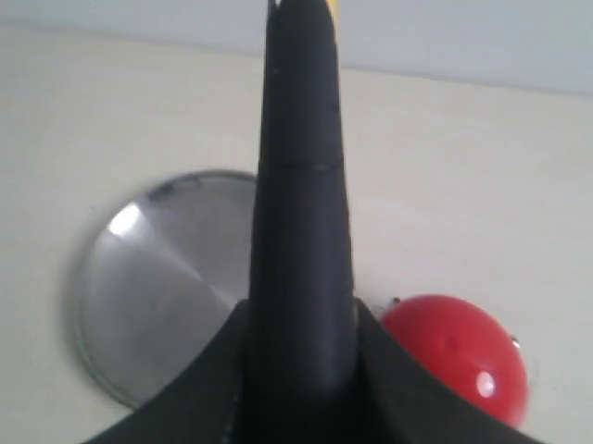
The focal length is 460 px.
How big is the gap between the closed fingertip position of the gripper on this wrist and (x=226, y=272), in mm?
259

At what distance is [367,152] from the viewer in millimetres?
433

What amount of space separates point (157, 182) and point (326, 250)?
1.249 ft

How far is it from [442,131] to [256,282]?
391 mm

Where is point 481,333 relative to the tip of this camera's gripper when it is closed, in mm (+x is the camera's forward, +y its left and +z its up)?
(137, -103, -39)

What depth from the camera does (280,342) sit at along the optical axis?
7.9 centimetres

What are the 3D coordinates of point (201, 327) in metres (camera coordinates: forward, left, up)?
(0.348, 0.071, -0.094)

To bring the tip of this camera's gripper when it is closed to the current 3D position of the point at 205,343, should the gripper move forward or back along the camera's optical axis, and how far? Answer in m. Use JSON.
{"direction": "forward", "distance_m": 0.221}

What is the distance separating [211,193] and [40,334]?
0.574 feet

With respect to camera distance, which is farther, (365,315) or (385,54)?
(385,54)

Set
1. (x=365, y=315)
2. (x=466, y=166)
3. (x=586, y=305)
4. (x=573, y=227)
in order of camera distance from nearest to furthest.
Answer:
(x=365, y=315) → (x=586, y=305) → (x=573, y=227) → (x=466, y=166)

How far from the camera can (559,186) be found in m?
0.388

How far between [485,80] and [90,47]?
0.466 m

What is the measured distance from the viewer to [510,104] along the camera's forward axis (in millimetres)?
448

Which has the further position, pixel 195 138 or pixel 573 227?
pixel 195 138

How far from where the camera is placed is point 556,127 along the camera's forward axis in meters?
0.426

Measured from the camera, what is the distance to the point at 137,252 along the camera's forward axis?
38.5 centimetres

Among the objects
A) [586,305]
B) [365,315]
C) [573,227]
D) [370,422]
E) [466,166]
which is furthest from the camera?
[466,166]

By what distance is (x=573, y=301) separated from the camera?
329 mm

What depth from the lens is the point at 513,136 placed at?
42.6 centimetres

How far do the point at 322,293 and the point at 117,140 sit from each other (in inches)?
17.62

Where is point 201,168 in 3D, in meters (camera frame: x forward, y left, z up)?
(0.443, 0.091, 0.034)

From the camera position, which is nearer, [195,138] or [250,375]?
[250,375]

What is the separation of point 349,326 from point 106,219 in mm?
383

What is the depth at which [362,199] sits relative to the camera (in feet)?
1.319

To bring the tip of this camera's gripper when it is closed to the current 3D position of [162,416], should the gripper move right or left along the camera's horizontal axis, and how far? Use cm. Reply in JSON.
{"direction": "left", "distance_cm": 2.1}

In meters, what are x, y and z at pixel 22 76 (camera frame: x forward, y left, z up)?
(0.558, 0.329, 0.155)
